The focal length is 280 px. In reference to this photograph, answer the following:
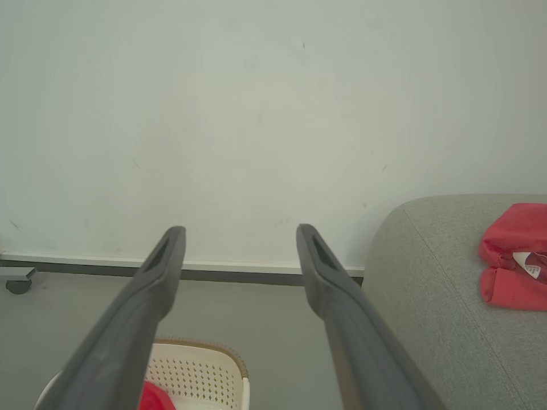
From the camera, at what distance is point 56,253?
796mm

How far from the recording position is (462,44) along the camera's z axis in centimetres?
51.6

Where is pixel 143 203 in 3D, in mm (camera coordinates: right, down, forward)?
(-337, -4, 706)

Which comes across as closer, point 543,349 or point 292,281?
point 543,349

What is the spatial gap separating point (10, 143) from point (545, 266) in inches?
40.86

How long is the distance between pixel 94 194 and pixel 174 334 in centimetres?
41.4

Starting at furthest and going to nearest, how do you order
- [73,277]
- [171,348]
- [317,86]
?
[73,277], [317,86], [171,348]

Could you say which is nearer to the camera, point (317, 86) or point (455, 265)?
point (455, 265)

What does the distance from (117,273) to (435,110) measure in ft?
3.026

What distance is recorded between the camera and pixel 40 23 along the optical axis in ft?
1.752

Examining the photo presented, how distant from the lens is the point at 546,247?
0.937 ft

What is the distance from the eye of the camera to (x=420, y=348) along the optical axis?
348 mm

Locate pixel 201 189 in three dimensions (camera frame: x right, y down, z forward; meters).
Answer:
(-0.177, -0.037, 0.680)

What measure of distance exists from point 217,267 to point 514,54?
2.589 feet

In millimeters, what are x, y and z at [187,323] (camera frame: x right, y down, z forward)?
(-213, 296, 683)

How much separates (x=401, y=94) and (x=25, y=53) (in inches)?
31.82

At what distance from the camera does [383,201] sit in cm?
66.0

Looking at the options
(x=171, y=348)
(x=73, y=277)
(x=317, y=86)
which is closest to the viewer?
(x=171, y=348)

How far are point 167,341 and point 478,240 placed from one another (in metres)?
0.505

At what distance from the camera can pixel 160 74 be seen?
56.9cm

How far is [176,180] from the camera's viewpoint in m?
0.672

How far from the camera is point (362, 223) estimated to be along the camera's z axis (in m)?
0.689

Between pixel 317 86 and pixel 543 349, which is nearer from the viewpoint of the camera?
pixel 543 349
